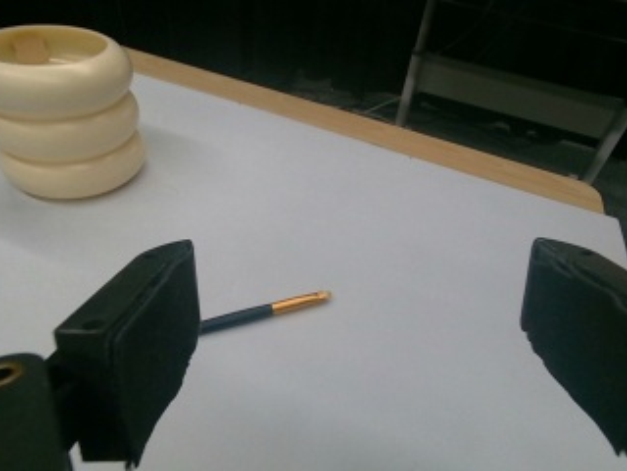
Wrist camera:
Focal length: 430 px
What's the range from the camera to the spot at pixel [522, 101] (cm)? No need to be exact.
160 centimetres
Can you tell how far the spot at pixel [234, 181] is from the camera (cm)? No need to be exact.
37 centimetres
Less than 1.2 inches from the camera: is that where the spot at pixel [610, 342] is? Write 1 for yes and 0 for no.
0
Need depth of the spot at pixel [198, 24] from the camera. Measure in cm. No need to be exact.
157 centimetres
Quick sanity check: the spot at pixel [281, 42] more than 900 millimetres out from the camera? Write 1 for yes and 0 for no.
1
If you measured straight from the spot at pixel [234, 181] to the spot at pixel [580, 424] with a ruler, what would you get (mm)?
296 millimetres
